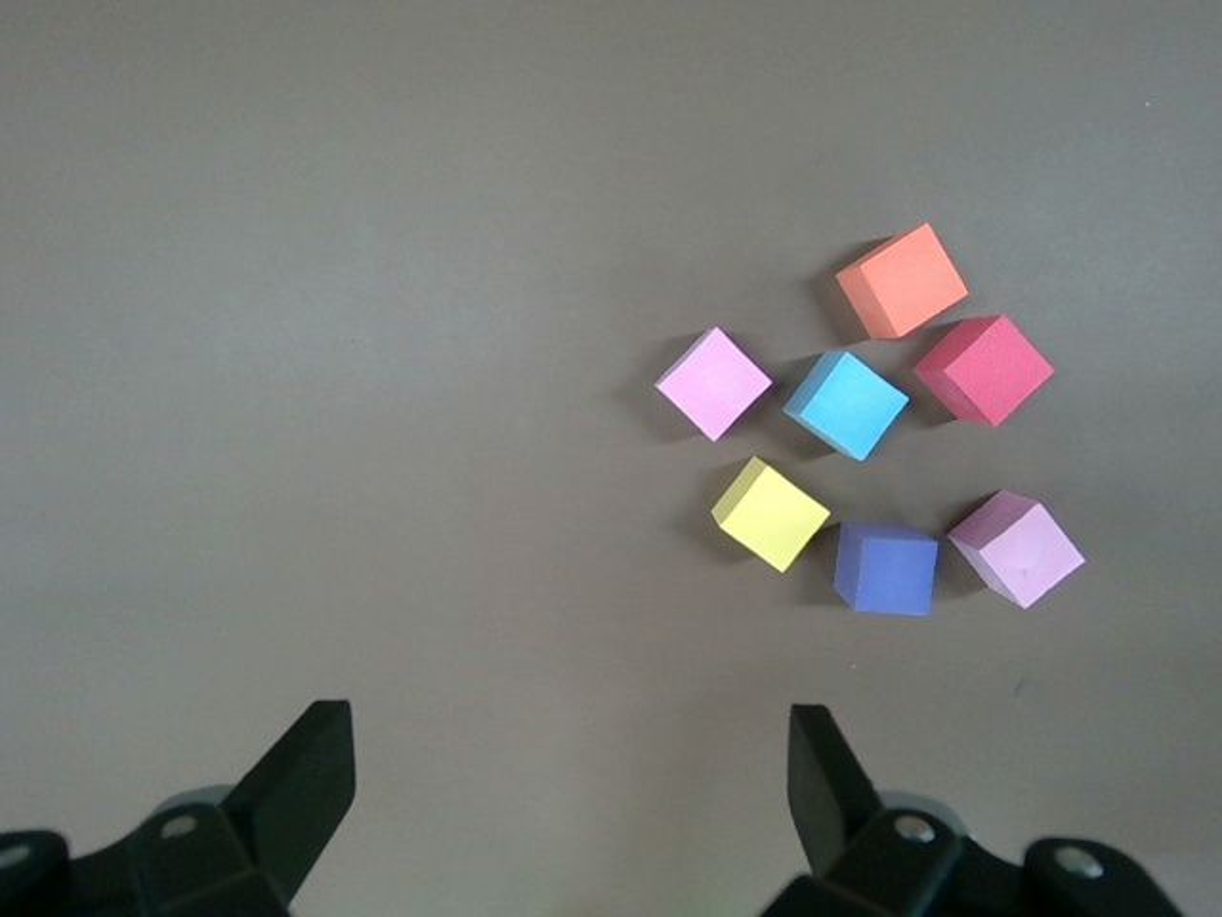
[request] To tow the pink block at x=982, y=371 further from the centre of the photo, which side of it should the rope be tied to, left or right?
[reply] Right.
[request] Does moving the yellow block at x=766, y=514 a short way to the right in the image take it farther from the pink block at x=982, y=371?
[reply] No.
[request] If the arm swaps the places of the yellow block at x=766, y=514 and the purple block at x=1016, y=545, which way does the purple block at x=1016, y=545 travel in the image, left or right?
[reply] Left.
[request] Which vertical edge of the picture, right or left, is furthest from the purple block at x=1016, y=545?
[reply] Left.
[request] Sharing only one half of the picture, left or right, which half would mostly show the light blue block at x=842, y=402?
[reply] Right.
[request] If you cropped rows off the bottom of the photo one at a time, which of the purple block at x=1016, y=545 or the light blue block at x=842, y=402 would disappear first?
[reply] The purple block.
